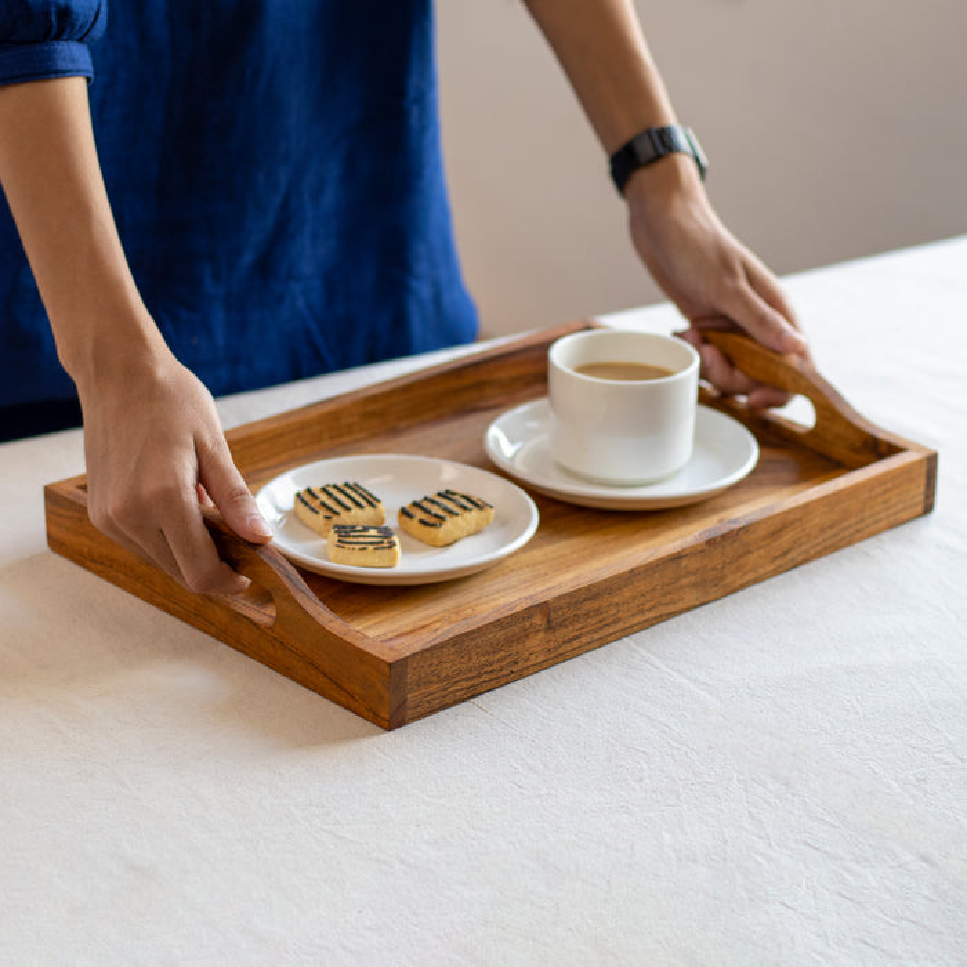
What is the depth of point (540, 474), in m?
1.229
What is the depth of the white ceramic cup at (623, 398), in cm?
118.8
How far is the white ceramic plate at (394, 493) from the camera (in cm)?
114.8
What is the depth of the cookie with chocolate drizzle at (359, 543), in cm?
108.2
